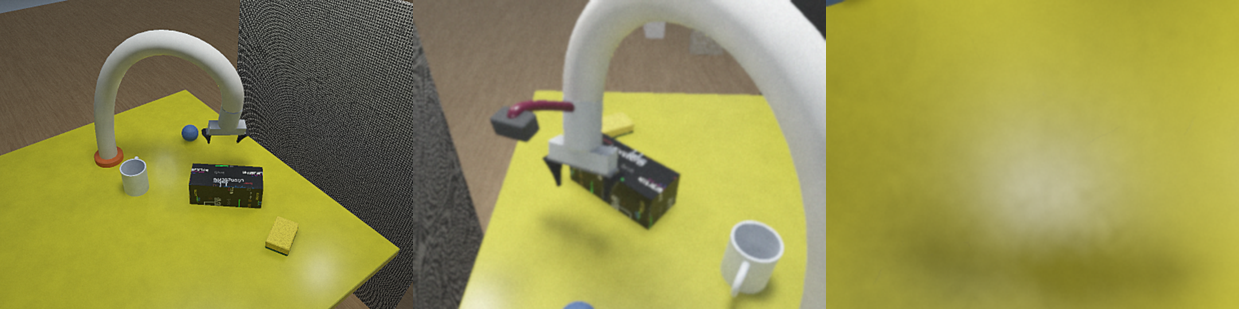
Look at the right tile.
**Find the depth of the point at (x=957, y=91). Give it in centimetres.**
about 25.2 cm

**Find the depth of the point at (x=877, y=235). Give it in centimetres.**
about 26.1 cm

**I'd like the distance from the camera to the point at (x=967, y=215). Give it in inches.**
about 10.1 in

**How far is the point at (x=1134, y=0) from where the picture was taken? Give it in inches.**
about 9.6 in

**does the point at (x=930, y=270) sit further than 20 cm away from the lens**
yes

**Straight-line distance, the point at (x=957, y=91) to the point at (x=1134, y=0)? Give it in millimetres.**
about 89 mm

